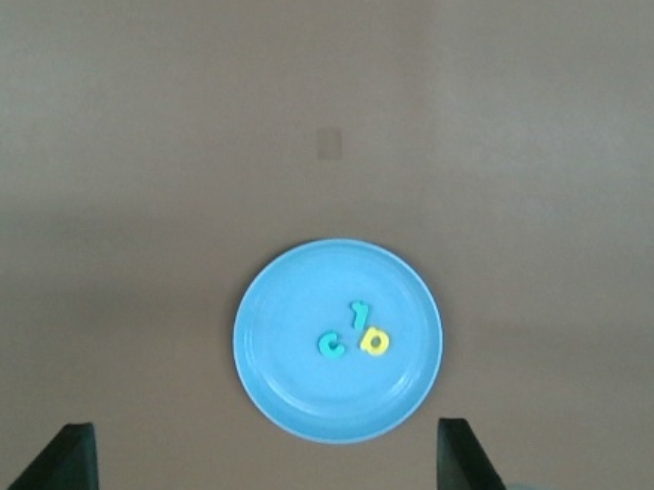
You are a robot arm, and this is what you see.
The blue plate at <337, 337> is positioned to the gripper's right.
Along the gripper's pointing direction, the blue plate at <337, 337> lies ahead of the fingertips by 39.3 centimeters.
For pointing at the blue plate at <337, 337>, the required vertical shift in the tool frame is down.
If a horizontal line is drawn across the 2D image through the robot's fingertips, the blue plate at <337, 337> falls above it.
